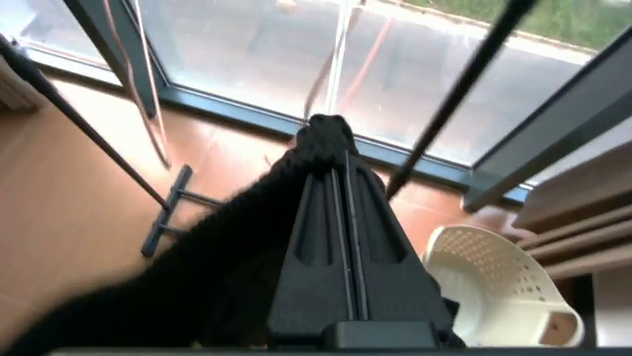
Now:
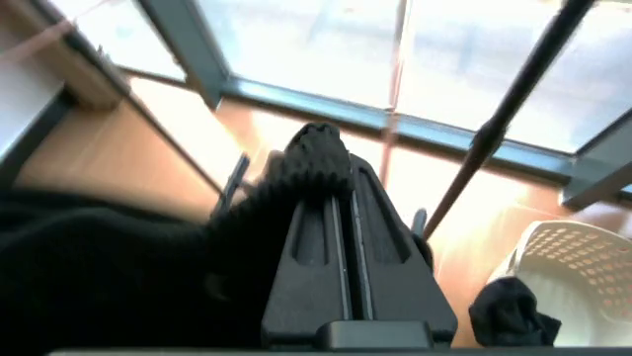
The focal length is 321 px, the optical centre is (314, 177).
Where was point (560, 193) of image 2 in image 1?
[461, 199]
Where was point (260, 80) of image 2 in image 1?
[202, 89]
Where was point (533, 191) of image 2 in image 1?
[440, 197]
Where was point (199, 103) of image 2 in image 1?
[134, 110]
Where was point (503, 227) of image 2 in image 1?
[418, 229]
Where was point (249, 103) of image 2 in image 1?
[189, 114]
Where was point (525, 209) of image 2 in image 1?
[434, 212]
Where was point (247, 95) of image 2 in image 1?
[188, 105]
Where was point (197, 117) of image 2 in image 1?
[133, 124]
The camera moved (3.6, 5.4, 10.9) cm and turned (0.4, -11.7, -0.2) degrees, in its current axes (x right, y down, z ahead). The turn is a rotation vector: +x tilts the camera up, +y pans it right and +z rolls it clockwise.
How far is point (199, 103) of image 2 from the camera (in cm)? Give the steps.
Same point in image 1: (134, 110)
Lens distortion: small
Corrected for the turn = (134, 110) rotated by (-0.4, 11.7, 0.2) degrees = (213, 117)
Disparity in x = 213 − 199 = 14 px
Pixels from centre = 213 − 314 = -101 px
Depth = (focal length × move right − pixels from centre × move ahead) / disparity = (321 × 3.6 − (-101) × 10.9) / 14 = (1155.6 − (-1100.9)) / 14 = 2256.5 / 14 = 161.2 cm
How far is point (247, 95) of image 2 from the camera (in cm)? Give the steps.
Same point in image 1: (188, 105)
Lens distortion: small
Corrected for the turn = (188, 105) rotated by (-0.4, 11.7, 0.2) degrees = (259, 111)
Disparity in y = 111 − 95 = 16 px
Pixels from centre = 111 − 177 = -66 px
Depth = (focal length × move down − pixels from centre × move ahead) / disparity = (321 × 5.4 − (-66) × 10.9) / 16 = (1733.4 − (-719.4)) / 16 = 2452.8 / 16 = 153.3 cm
